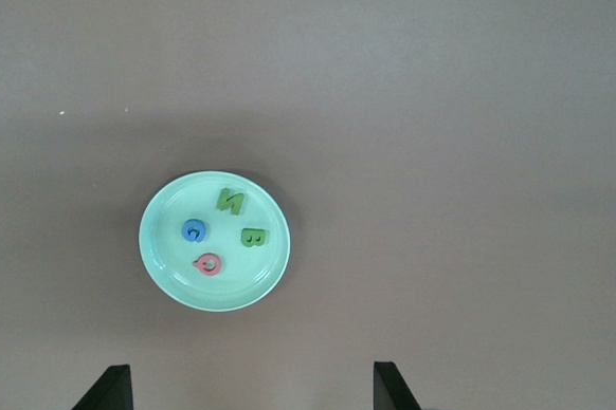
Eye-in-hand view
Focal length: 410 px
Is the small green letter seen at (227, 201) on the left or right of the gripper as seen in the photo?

Left.

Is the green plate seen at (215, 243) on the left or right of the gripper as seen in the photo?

Left.

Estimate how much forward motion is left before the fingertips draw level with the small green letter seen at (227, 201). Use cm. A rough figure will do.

38 cm.

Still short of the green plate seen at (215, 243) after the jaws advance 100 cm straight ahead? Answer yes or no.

No.

